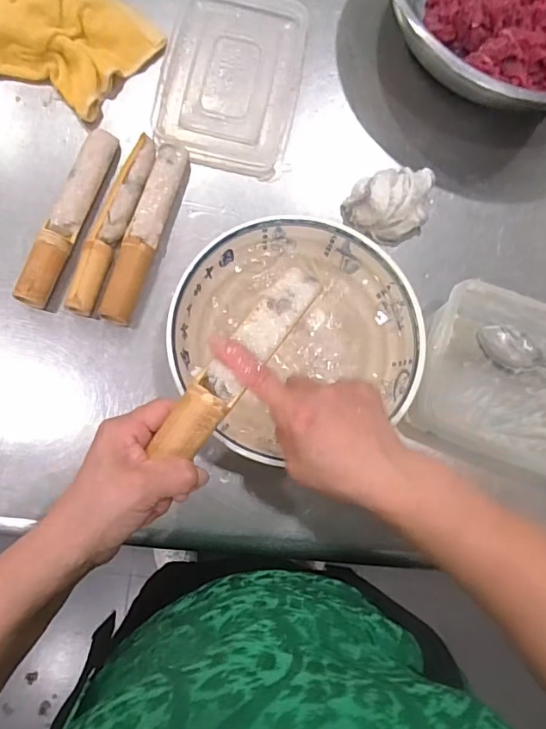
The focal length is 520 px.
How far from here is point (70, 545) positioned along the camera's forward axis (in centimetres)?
31.0

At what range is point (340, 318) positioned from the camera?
1.632 ft

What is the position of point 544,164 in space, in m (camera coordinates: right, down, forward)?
(0.323, -0.238, 0.621)

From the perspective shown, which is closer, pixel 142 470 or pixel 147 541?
pixel 142 470

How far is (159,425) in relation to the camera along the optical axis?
0.361 meters

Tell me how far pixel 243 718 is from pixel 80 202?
1.550 ft

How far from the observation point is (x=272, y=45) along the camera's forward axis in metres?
0.598

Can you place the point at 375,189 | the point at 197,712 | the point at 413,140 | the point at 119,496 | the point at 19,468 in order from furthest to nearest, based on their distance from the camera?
the point at 413,140 → the point at 375,189 → the point at 19,468 → the point at 119,496 → the point at 197,712

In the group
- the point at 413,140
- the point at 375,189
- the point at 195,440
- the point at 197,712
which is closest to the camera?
the point at 197,712

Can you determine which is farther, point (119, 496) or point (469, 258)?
point (469, 258)

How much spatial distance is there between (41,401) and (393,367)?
0.337m

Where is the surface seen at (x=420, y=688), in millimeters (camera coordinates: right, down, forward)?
(71, 156, 252)

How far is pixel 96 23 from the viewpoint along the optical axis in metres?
0.565

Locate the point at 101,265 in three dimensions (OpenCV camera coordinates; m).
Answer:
(-0.170, -0.097, 0.507)

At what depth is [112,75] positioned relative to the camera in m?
0.561

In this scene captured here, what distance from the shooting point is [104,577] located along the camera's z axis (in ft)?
3.923

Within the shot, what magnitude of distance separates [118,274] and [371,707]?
1.334ft

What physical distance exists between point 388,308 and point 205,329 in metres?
0.169

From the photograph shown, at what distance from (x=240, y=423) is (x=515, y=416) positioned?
0.958 feet

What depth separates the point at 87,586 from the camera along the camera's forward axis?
46.23 inches

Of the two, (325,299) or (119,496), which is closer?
(119,496)

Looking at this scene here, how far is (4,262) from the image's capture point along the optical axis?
52.0 centimetres

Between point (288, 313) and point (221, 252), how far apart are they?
0.362 ft
